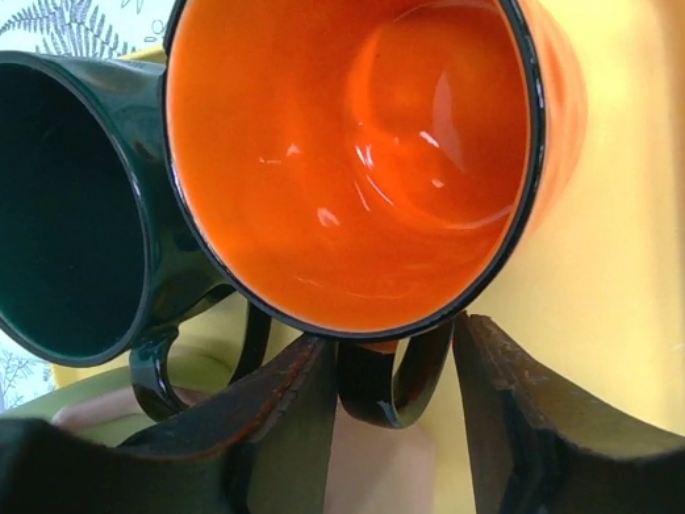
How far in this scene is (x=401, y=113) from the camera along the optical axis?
0.563 ft

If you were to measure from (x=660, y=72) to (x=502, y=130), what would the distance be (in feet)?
0.156

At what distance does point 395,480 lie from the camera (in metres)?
0.180

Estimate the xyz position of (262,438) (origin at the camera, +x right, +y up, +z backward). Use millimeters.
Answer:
(-10, -22, -71)

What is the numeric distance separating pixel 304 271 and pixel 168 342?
6.8 cm

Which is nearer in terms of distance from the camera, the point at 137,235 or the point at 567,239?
the point at 567,239

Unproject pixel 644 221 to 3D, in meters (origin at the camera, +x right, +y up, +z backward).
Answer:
(0.092, 0.011, -0.162)

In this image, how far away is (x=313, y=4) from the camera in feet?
0.453

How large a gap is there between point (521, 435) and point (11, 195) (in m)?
0.187

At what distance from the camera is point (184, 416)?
0.081 metres

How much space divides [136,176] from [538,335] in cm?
13.3

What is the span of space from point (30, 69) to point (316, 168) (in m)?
0.076

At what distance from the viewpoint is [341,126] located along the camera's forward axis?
165mm

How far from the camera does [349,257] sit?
14.6cm

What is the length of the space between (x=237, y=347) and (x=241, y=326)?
0.011m

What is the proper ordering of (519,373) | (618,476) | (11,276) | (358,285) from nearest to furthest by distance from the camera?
(618,476)
(519,373)
(358,285)
(11,276)

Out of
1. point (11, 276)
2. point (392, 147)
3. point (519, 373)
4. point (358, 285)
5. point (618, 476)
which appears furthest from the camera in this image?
point (11, 276)

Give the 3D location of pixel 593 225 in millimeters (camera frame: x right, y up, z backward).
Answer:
(79, 10, -170)

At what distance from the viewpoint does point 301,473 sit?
0.094 metres

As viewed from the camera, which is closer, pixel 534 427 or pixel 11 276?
pixel 534 427

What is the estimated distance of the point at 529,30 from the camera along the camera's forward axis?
9.2 centimetres

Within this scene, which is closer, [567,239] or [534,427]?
[534,427]

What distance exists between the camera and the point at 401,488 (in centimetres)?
18.1
